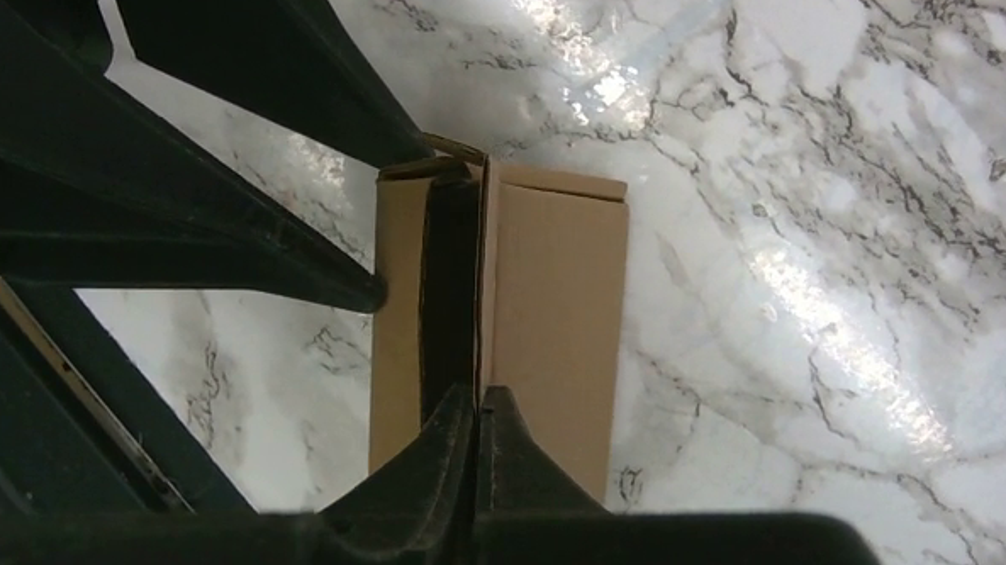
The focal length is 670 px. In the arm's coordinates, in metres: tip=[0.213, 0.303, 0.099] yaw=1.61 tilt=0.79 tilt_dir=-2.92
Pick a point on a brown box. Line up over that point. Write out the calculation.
Brown box: pixel (555, 226)
Spot straight below the gripper: (533, 343)
Error right in the image ≈ 0.014 m
Error up in the image ≈ 0.038 m
Image right, in the arm's axes = (cos(yaw), sin(yaw)) = (cos(1.61), sin(1.61)) = (-0.039, 0.999)
Image up, in the arm's axes = (-sin(yaw), cos(yaw)) = (-0.999, -0.039)
Move = error right * image right + error up * image up = 0.014 * (-0.039, 0.999) + 0.038 * (-0.999, -0.039) = (-0.039, 0.013) m
New position = tip + move = (0.213, 0.303) + (-0.039, 0.013) = (0.174, 0.316) m
Length of the move = sqrt((-0.039)^2 + 0.013^2) = 0.041 m
Lined up to begin with (within 0.02 m)? 0.041 >= 0.02, so no
